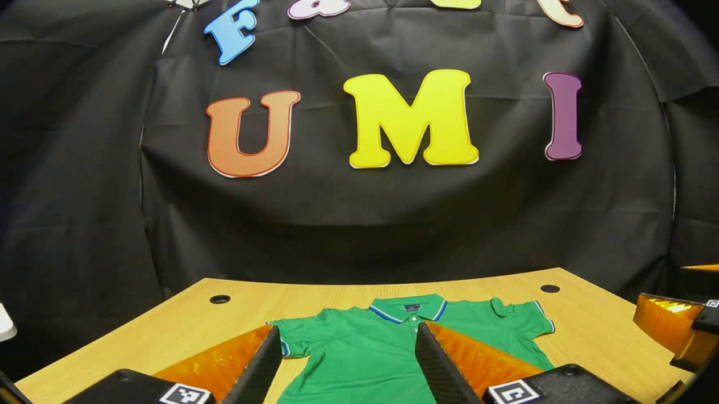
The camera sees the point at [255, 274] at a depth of 68.0 cm.
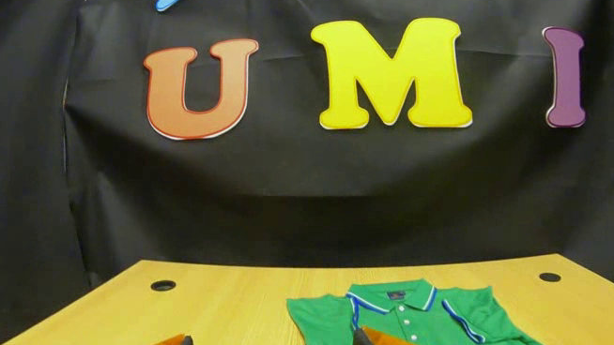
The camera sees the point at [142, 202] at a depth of 66.7 cm.
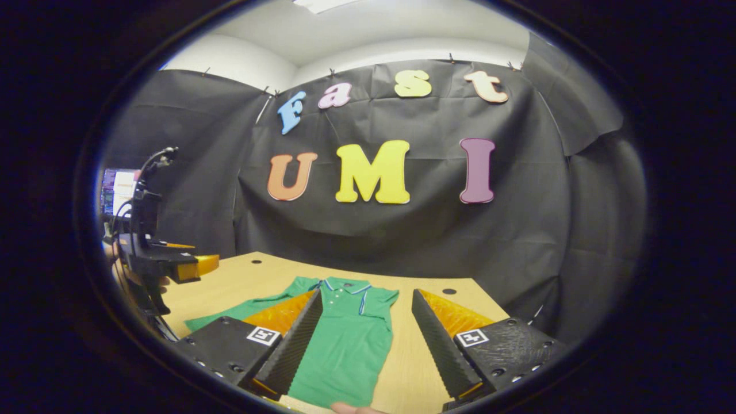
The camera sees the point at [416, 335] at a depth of 33.7 cm.
